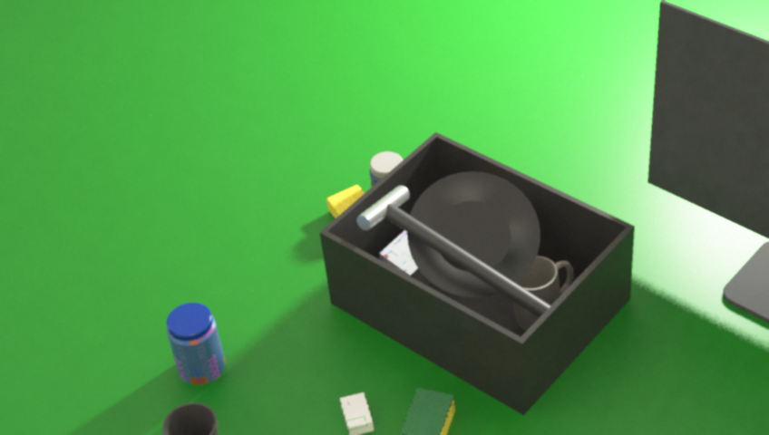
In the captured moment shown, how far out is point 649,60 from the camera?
2746 millimetres

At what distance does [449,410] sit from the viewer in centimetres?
211.7

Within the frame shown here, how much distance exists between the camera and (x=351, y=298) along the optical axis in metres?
2.287

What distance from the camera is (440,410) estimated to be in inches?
83.17

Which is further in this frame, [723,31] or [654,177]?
[654,177]

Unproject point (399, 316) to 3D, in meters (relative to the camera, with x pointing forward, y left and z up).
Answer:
(2.217, -0.024, -0.159)

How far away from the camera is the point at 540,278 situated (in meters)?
2.267

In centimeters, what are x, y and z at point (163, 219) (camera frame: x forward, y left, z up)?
(252.8, 40.2, -0.4)

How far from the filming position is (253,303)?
236.0 cm

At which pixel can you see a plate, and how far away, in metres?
(477, 229), 2.244 metres

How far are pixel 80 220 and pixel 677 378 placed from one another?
1111mm

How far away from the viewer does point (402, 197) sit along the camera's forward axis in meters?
2.255

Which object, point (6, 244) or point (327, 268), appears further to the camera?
point (6, 244)

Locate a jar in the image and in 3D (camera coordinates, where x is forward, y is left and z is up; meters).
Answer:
[195, 343], at (2.167, 0.295, -0.197)

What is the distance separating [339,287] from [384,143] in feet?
1.414

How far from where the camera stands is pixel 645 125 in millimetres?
2607

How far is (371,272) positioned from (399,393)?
0.197 meters

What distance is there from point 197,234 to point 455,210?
1.681 ft

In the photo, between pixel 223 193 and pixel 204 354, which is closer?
pixel 204 354
